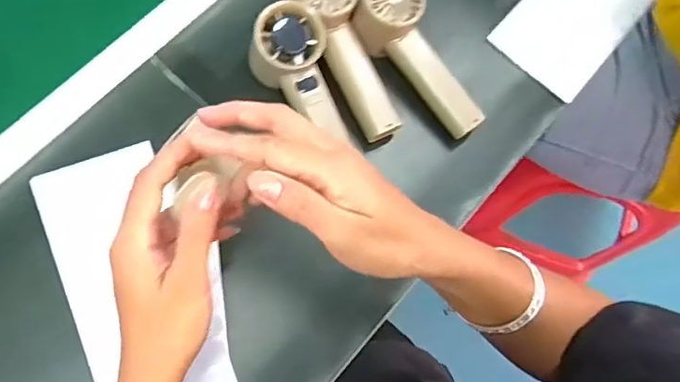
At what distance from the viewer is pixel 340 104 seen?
46.4 centimetres

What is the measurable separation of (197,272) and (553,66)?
0.447m

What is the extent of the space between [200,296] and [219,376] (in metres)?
0.144

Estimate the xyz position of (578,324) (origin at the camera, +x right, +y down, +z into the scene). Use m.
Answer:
(0.162, 0.093, 0.375)

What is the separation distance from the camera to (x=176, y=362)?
0.276 m

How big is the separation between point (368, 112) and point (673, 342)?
0.276m

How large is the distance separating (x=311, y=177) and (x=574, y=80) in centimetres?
38.1

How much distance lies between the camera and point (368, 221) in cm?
27.9

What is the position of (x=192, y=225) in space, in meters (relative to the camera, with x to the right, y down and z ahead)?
(-0.081, 0.019, 0.277)

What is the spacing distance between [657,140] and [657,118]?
1.14 inches

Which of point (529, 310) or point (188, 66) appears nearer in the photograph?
point (529, 310)

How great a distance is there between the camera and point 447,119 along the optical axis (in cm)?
49.1

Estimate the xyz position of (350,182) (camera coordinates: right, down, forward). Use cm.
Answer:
(0.4, -0.4, 28.2)

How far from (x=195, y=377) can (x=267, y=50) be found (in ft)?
0.881

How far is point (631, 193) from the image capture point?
29.37 inches

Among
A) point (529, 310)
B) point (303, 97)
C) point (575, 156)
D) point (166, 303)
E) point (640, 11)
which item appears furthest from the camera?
point (575, 156)

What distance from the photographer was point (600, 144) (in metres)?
0.705

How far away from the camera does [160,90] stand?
45.9 cm

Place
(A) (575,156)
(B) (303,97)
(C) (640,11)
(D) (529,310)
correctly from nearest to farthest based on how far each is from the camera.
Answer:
(D) (529,310) < (B) (303,97) < (C) (640,11) < (A) (575,156)

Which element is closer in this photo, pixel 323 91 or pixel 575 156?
pixel 323 91

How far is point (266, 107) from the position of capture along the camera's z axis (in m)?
0.308

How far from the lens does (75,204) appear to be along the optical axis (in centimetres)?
41.8
